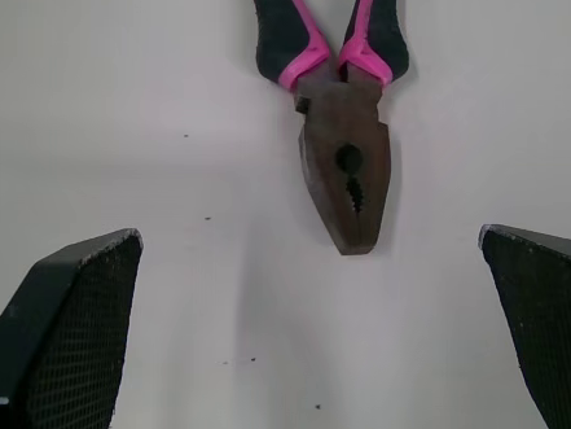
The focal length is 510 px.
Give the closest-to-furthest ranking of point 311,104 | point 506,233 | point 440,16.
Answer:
point 506,233 → point 311,104 → point 440,16

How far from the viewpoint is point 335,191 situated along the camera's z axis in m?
0.151

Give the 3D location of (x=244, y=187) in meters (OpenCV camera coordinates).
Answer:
(-0.013, -0.009, 0.163)

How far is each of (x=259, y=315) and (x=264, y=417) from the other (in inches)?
1.10

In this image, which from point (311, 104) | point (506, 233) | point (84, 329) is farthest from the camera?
point (311, 104)

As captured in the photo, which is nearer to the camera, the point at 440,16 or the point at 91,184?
the point at 91,184

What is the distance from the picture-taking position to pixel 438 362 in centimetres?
15.0

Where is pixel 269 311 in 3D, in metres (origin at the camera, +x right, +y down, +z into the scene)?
(-0.005, 0.029, 0.150)

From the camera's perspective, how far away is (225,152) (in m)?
0.166

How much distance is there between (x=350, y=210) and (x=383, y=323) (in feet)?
0.116

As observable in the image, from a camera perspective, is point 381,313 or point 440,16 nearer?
point 381,313

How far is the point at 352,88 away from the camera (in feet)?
0.536

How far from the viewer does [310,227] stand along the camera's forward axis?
6.33 inches

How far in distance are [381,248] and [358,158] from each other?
29 millimetres

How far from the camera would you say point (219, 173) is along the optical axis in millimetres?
163

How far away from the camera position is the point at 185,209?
15.7 cm

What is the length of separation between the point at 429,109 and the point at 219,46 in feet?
0.256

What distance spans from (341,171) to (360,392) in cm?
6.4

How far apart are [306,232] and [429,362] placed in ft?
0.173

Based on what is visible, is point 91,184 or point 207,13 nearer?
point 91,184

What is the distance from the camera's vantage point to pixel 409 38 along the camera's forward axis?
0.189 metres

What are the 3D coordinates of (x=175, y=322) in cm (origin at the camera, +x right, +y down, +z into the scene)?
(-3.2, 3.1, 14.6)

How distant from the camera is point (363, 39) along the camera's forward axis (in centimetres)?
16.6
